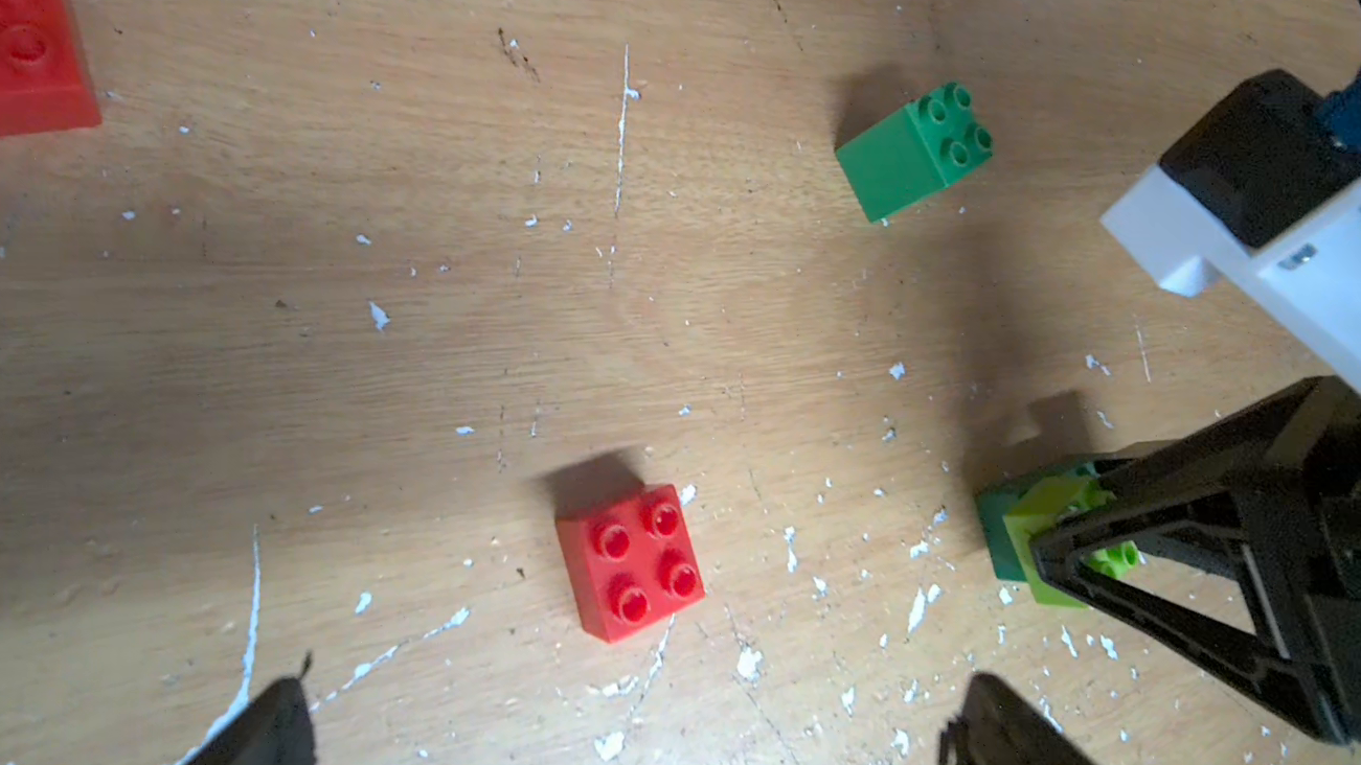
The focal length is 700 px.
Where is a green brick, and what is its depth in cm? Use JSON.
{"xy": [926, 144], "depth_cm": 25.3}
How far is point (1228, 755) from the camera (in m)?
0.31
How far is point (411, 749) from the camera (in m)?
0.18
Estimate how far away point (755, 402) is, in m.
0.25
